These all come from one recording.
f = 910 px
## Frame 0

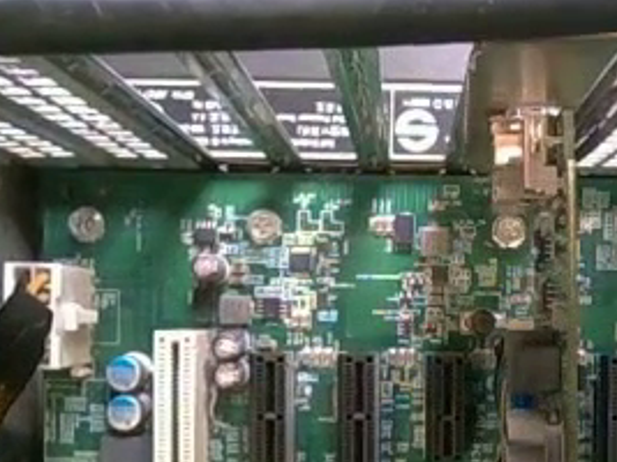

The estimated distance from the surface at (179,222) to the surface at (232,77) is 0.083 m.
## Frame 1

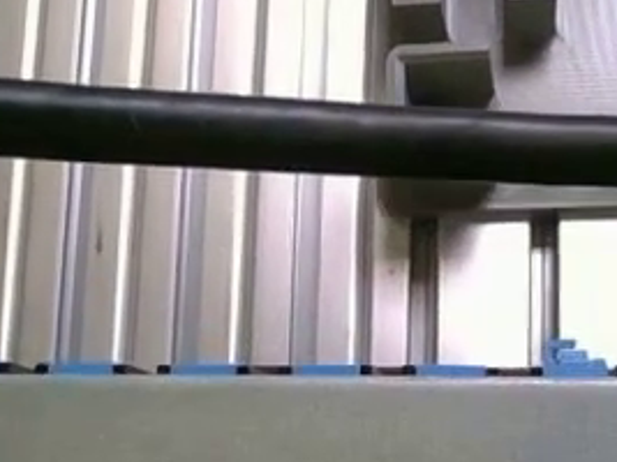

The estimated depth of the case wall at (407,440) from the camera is 0.117 m.
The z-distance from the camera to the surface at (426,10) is 0.291 m.
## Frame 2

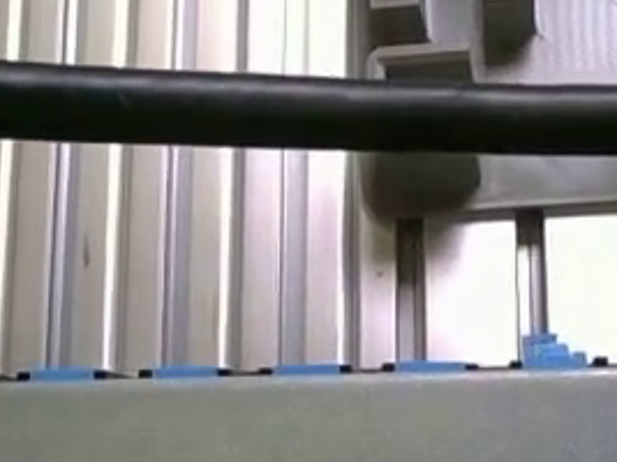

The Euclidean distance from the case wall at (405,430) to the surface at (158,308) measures 0.205 m.
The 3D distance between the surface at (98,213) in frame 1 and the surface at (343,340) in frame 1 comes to 0.095 m.
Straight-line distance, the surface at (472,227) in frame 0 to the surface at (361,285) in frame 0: 0.030 m.
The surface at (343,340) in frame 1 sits 0.296 m from the camera.
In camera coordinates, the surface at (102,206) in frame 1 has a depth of 0.325 m.
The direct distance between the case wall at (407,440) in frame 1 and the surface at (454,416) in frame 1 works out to 0.007 m.
